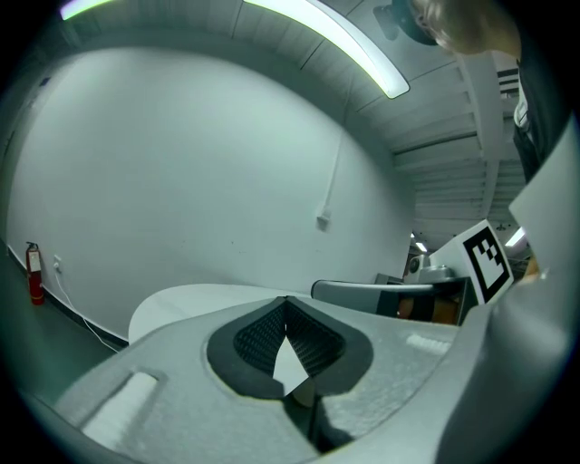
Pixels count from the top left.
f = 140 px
what depth is the surface at x=303, y=227 at

899 mm.

How far away does the surface at x=305, y=304 sit from the point where this was shot?

94 mm.

How far from the surface at x=339, y=226 is the surface at x=311, y=142?

672 mm.

Depth reading at the surface at x=388, y=209?

1447 mm.

What's the range from the camera to the surface at x=339, y=226?

1053 mm.

Give me the depth of the surface at x=329, y=229.

1007 mm.

Going by depth from the camera, is the surface at x=311, y=142 the nearer one relative to the surface at x=359, y=194?

Yes.

